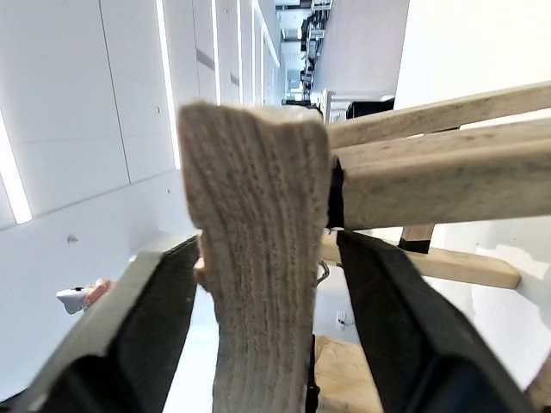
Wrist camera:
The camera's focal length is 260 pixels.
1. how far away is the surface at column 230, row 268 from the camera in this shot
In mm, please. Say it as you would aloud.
seventy-eight millimetres
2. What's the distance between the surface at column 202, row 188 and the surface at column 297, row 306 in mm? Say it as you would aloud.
forty-four millimetres
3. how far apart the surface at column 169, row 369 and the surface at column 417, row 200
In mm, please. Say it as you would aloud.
eighty-nine millimetres
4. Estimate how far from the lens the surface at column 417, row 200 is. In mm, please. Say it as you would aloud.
seventy-eight millimetres
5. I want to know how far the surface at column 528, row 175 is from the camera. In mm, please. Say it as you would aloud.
seventy-three millimetres
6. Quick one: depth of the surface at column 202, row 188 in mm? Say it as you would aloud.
seventy millimetres
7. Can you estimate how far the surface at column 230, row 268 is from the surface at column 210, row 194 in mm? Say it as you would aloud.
twenty-three millimetres
